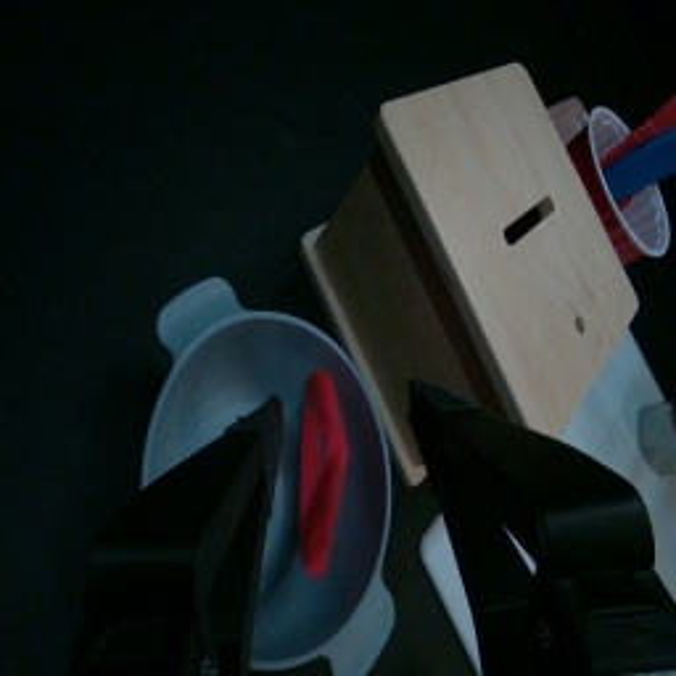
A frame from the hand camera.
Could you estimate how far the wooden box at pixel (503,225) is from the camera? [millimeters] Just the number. 238
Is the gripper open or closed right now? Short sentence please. The gripper is open.
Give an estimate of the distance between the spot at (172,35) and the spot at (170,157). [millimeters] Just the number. 81
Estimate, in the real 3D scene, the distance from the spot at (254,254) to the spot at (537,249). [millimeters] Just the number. 184
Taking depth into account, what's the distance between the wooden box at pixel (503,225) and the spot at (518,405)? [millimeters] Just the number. 80
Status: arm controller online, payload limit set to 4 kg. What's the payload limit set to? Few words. 4 kg
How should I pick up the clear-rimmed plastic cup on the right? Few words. Grip gently, keep it upright
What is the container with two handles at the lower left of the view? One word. Bowl
